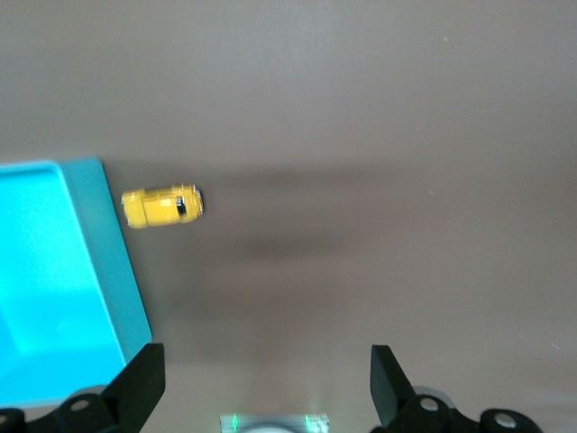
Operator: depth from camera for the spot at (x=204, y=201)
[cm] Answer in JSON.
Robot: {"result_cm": 49.2}
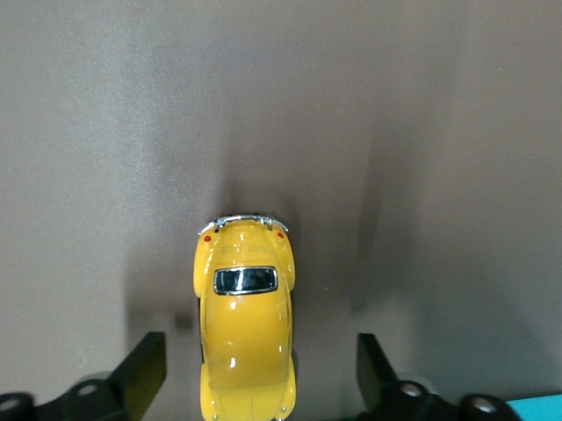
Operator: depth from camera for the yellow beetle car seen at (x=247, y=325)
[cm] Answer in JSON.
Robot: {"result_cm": 13.4}
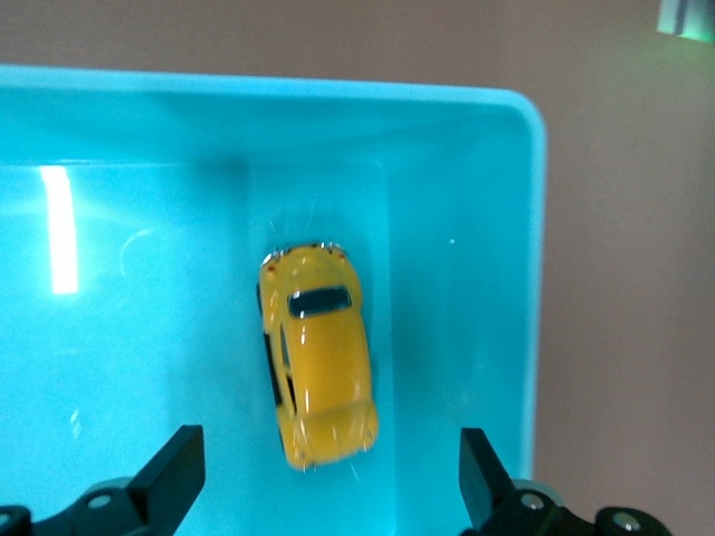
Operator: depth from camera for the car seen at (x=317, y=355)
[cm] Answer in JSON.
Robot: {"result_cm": 18.3}
